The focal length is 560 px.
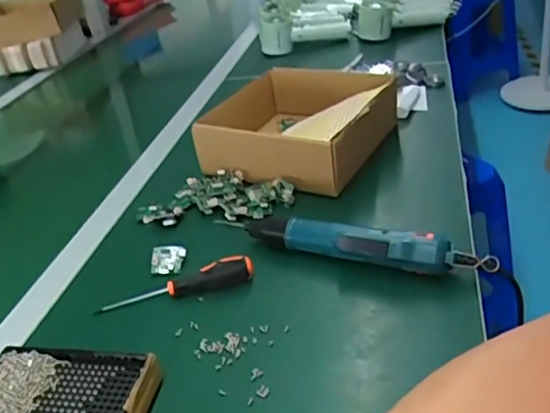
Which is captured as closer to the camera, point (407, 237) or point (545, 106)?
point (407, 237)

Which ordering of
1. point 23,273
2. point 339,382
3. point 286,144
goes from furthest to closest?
point 23,273
point 286,144
point 339,382

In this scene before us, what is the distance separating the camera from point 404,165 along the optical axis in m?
0.689

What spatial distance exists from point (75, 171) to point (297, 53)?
2.923 feet

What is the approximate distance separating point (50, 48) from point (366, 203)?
96.7cm

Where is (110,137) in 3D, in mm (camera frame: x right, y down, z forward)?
(-488, -205, 1685)

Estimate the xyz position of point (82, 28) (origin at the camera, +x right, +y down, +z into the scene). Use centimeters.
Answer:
(-51.3, -47.3, 151.4)

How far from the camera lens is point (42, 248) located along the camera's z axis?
5.990 feet

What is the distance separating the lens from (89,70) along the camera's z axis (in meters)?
1.576

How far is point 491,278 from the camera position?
477 millimetres

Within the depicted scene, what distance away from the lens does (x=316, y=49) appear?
115.1cm

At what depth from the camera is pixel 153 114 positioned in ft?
5.773

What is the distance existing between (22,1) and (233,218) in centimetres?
118.3

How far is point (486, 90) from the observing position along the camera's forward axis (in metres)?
2.624

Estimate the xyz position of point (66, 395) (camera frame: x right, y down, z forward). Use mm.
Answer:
(-159, 145, 435)

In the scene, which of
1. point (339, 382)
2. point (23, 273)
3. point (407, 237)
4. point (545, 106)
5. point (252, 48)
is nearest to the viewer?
point (339, 382)

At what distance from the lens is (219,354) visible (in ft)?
1.515

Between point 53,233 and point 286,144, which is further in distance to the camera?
point 53,233

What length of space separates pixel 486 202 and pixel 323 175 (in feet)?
2.207

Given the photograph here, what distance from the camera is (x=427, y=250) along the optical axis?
1.594 ft

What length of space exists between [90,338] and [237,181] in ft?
0.836

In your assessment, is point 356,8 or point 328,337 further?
point 356,8

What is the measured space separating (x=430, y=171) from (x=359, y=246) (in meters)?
0.213
